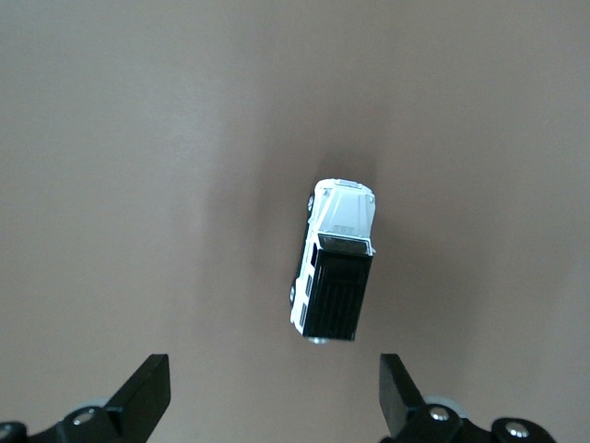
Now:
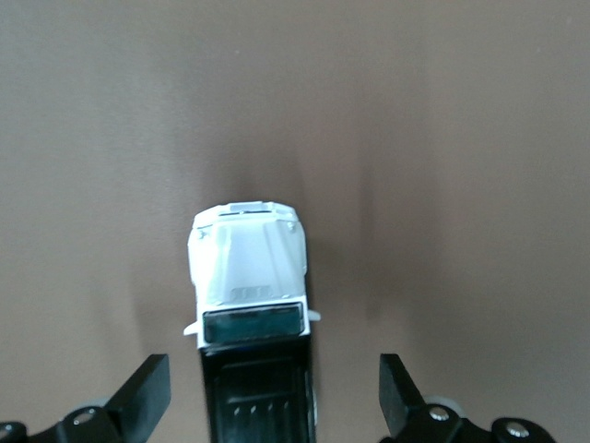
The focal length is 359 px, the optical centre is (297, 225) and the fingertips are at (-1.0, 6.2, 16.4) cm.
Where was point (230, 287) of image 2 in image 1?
[333, 223]
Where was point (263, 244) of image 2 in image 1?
[356, 205]
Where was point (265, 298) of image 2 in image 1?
[349, 234]
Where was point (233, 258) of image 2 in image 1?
[339, 209]
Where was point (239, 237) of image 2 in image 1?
[345, 199]
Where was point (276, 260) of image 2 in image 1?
[360, 216]
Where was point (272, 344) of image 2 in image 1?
[354, 256]
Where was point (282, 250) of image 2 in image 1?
[364, 211]
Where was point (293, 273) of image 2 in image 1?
[366, 225]
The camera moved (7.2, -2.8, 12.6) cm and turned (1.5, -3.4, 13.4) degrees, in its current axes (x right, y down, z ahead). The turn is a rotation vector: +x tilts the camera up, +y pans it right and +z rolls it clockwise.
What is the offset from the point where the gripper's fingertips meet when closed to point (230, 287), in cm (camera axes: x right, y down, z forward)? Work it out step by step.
In image 1: (333, 223)
Lens distortion: small
Corrected for the turn = (333, 223) rotated by (-1.5, 3.4, -13.4) degrees = (354, 221)
Shift in x = 354 - 230 = 124 px
Pixels from centre = 354 - 297 = 57 px
Depth = (focal length * move right - pixels from centre * move ahead) / shift = (359 * 7.2 - 57 * 12.6) / 124 = (2584.8 - 718.2) / 124 = 1866.6 / 124 = 15.1 cm
Right of the camera = (x - centre x) * depth / focal length = (230 - 297) * 15.1 / 359 = -2.8 cm
Down from the camera = (y - centre y) * depth / focal length = (287 - 225) * 15.1 / 359 = 2.6 cm
Offset = (right, down, depth) - fingertips = (-2.8, 2.6, 15.1) - (-1.0, 6.2, 16.4) = (-1.8, -3.6, -1.3) cm
Would the fingertips close on that exact spot? no
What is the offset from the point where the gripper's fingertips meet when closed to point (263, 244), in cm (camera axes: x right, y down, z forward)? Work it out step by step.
In image 1: (356, 205)
Lens distortion: small
Corrected for the turn = (356, 205) rotated by (-1.5, 3.4, -13.4) degrees = (373, 198)
Shift in x = 373 - 263 = 110 px
Pixels from centre = 373 - 297 = 76 px
Depth = (focal length * move right - pixels from centre * move ahead) / shift = (359 * 7.2 - 76 * 12.6) / 110 = (2584.8 - 957.6) / 110 = 1627.2 / 110 = 14.8 cm
Right of the camera = (x - centre x) * depth / focal length = (263 - 297) * 14.8 / 359 = -1.4 cm
Down from the camera = (y - centre y) * depth / focal length = (244 - 225) * 14.8 / 359 = 0.8 cm
Offset = (right, down, depth) - fingertips = (-1.4, 0.8, 14.8) - (-1.0, 6.2, 16.4) = (-0.4, -5.4, -1.6) cm
Would the fingertips close on that exact spot? no
